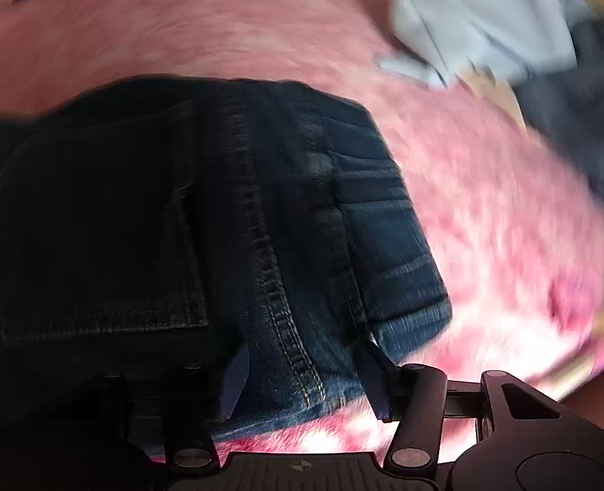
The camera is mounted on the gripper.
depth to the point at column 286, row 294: 16 centimeters
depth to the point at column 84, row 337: 15 centimeters
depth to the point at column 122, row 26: 39 centimeters
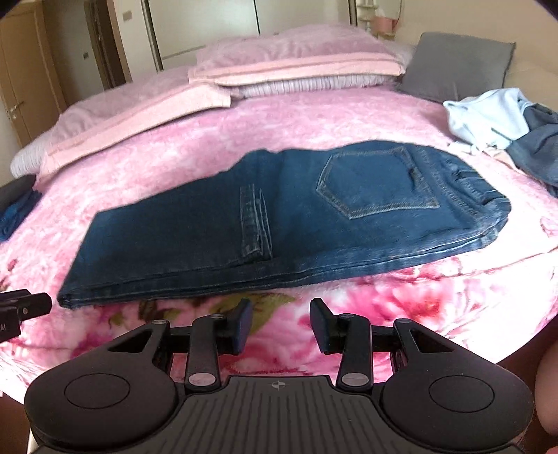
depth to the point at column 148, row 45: 140 centimeters
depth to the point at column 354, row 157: 33 centimeters
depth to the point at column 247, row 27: 163 centimeters
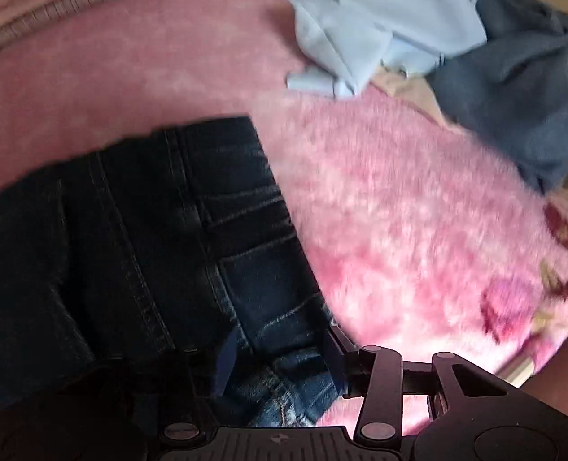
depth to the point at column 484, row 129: 26 centimeters
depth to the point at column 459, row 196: 24 centimeters
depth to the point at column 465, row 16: 26 centimeters
